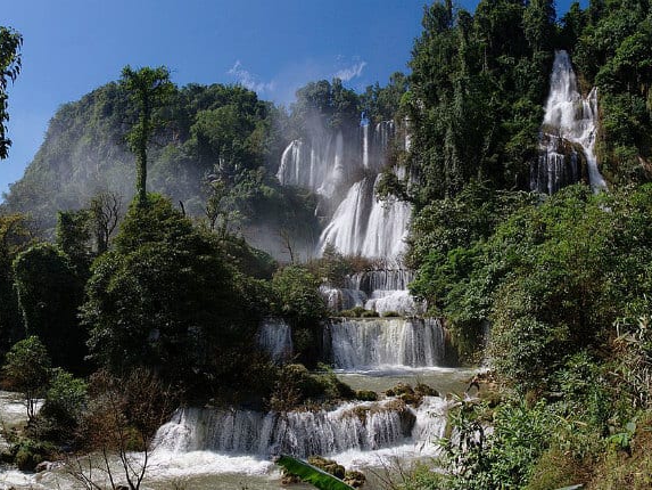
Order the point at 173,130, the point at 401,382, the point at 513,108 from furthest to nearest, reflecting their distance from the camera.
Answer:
1. the point at 173,130
2. the point at 513,108
3. the point at 401,382

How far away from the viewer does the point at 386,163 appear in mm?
44138

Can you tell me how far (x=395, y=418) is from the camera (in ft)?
43.3

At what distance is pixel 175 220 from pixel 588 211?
12.0 metres

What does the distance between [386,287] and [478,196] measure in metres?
7.06

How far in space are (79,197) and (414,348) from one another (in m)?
47.7

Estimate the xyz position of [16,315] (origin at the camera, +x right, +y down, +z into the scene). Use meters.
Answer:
(-14.10, 3.19, 23.74)

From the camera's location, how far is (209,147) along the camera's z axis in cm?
5942

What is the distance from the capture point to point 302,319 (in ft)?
72.6

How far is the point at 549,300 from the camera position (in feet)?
37.9

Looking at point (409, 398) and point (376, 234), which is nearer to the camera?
point (409, 398)

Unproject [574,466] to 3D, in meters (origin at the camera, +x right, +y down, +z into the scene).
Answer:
(3.00, 2.67, 6.18)

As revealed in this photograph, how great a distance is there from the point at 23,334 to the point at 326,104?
161 ft

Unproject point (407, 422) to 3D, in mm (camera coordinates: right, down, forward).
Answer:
(2116, 4565, 13263)

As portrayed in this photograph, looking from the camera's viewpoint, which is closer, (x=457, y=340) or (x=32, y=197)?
(x=457, y=340)

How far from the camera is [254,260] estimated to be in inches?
1270

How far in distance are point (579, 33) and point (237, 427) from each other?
41131 mm

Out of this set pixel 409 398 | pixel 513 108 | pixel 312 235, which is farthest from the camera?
pixel 312 235

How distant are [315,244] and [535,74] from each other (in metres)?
22.3

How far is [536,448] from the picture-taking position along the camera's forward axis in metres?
6.83

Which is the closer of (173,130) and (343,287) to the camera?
(343,287)

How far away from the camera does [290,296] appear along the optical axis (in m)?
22.4

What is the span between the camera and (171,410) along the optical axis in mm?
14323
